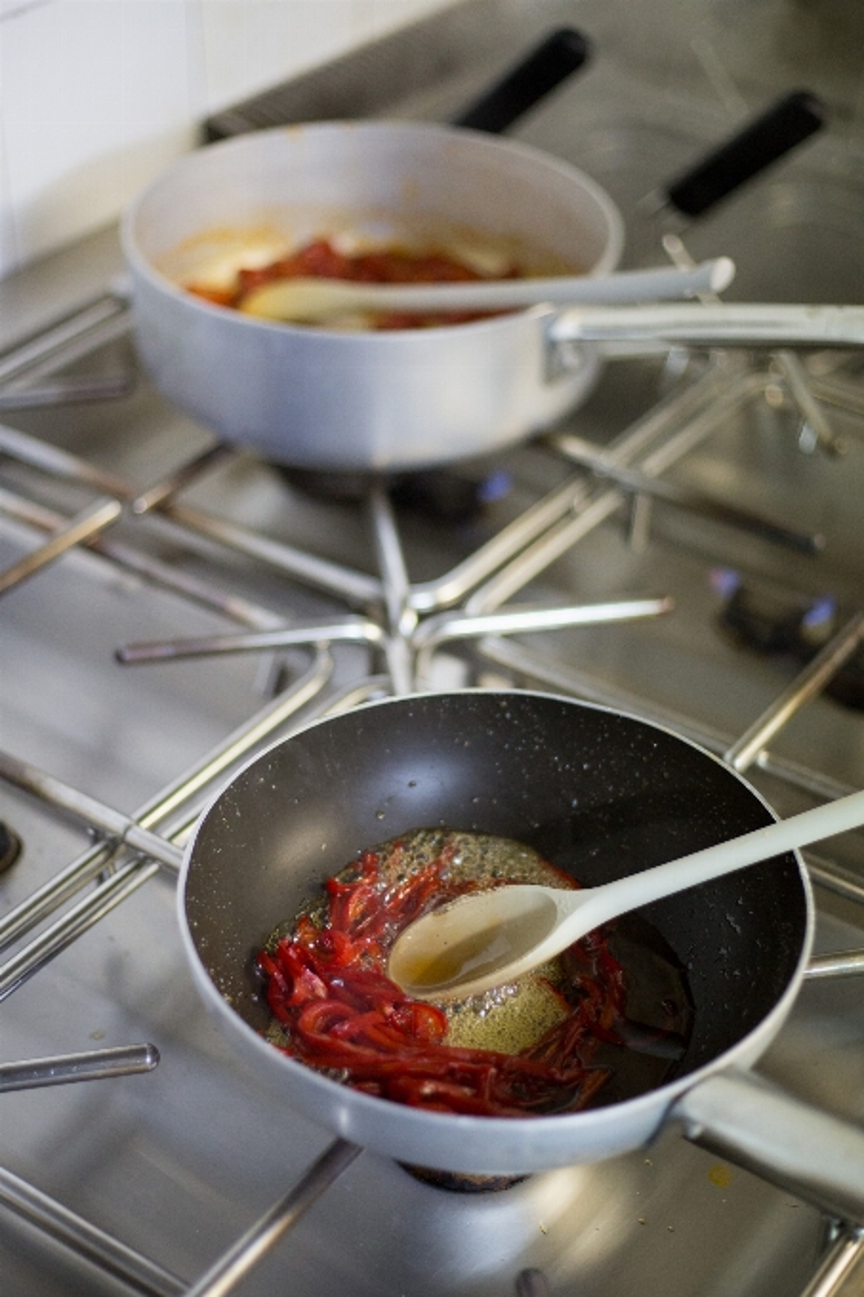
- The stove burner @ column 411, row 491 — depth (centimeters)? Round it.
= 123
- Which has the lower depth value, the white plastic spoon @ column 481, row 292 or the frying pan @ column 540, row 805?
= frying pan
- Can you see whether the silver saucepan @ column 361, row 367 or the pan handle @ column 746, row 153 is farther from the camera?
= pan handle
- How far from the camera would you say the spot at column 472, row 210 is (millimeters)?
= 1317
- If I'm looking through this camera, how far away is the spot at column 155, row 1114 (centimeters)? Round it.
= 91
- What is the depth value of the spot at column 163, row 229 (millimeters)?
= 1242
